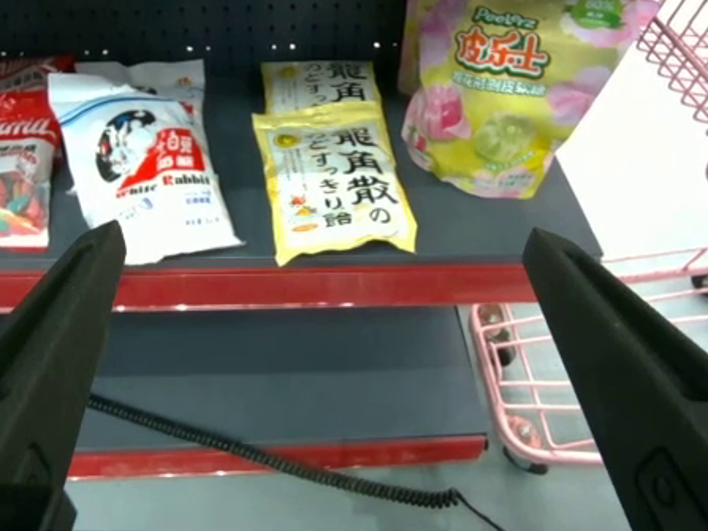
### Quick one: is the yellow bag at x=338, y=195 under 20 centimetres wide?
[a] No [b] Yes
b

